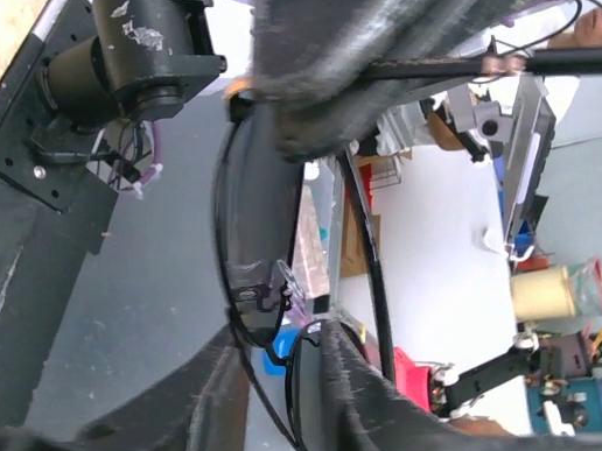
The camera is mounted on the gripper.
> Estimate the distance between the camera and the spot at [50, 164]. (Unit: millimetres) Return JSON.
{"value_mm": 395}
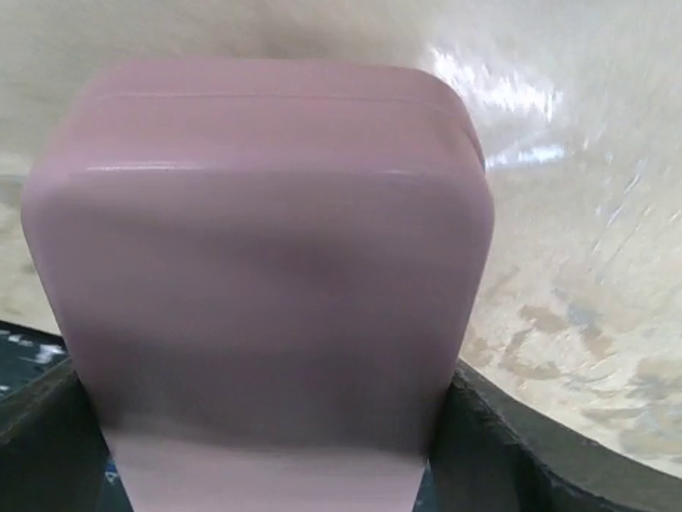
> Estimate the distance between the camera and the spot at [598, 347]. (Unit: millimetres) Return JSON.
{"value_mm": 230}
